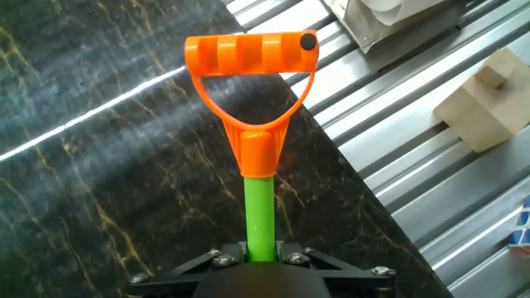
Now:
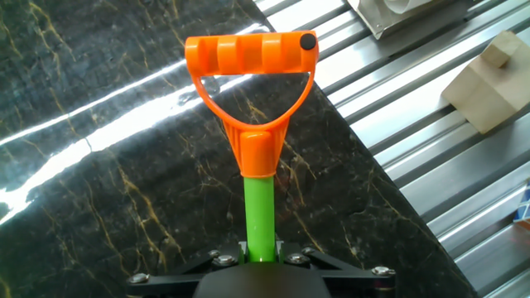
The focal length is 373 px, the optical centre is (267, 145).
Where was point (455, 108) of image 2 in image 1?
[447, 126]
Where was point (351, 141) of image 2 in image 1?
[340, 165]
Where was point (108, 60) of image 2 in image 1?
[79, 84]
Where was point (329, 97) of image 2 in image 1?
[315, 117]
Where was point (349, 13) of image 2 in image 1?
[334, 25]
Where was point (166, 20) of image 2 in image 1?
[139, 37]
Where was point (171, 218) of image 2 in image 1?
[152, 255]
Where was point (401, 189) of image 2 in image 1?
[392, 215]
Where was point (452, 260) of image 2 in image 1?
[446, 288]
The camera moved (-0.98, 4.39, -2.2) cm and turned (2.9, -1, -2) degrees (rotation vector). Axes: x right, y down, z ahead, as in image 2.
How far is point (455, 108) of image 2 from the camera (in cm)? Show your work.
In image 1: (447, 126)
Lens distortion: small
Without the rotation = (447, 126) rotated by (-2.9, 1, 2) degrees = (455, 151)
Shift in y = 151 - 108 = 43 px
Pixels from centre = 151 - 145 = 6 px
Depth = (focal length * move down - pixels from centre * move ahead) / shift = (373 * 4.39 - 6 * (-2.2)) / 43 = (1637.47 - (-13.2)) / 43 = 1650.67 / 43 = 38.4 cm
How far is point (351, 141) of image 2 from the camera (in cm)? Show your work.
In image 1: (340, 165)
Lens distortion: small
Without the rotation = (340, 165) rotated by (-2.9, 1, 2) degrees = (346, 187)
Shift in y = 187 - 141 = 46 px
Pixels from centre = 187 - 145 = 42 px
Depth = (focal length * move down - pixels from centre * move ahead) / shift = (373 * 4.39 - 42 * (-2.2)) / 46 = (1637.47 - (-92.4)) / 46 = 1729.87 / 46 = 37.6 cm
